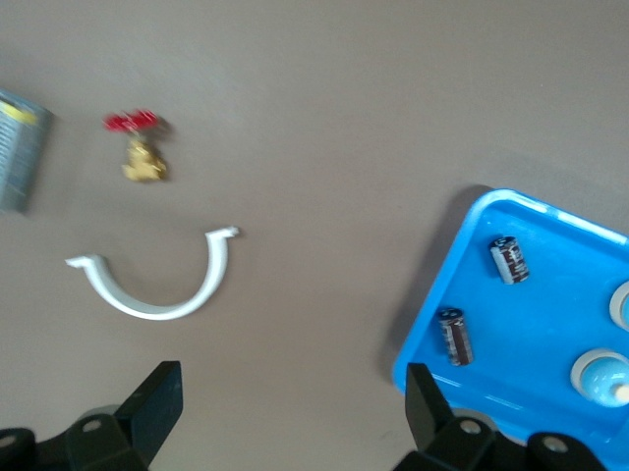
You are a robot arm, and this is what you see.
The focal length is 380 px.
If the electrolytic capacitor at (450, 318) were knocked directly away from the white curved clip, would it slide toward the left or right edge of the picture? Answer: Right
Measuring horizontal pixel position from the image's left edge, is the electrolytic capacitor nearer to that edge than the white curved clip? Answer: No
